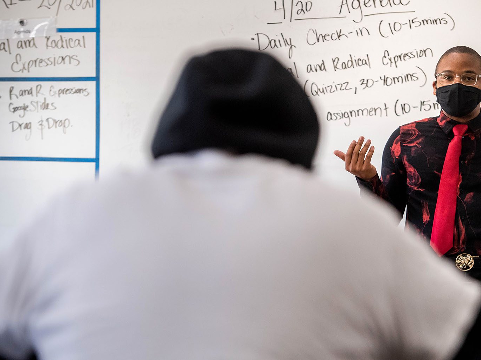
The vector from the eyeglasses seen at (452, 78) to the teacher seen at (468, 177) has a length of 0.3 metres.
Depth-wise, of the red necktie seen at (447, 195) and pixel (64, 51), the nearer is the red necktie seen at (447, 195).
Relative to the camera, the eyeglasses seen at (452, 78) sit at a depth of 2.5 metres.
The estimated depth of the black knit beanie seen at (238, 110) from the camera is 1.4 metres.
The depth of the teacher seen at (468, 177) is 2.4 metres.
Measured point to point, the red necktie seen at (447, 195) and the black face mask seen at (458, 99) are 0.3 metres apart.
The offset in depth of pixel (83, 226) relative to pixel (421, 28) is -1.7 metres.
